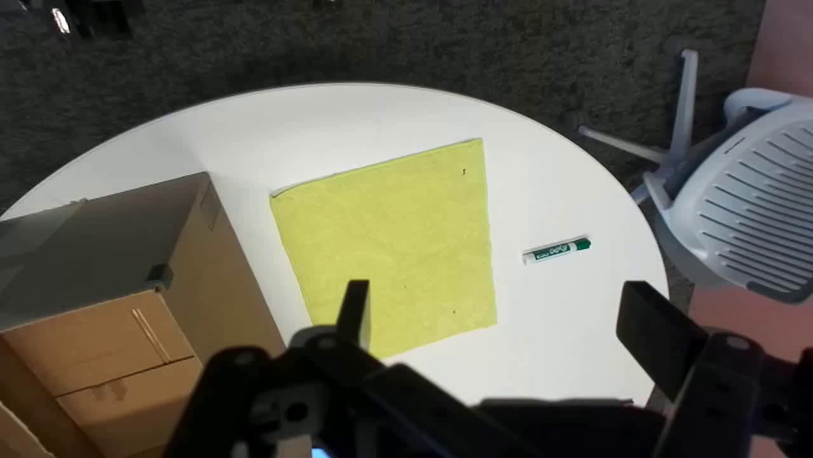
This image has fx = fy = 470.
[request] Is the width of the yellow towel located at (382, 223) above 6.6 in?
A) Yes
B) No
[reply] A
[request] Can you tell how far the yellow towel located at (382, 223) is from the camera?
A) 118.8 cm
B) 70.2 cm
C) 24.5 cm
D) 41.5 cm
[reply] B
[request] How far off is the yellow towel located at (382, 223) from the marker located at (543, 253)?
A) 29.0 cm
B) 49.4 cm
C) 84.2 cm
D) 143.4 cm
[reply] A
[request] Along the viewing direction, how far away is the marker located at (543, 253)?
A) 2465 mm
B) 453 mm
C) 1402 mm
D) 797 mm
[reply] D
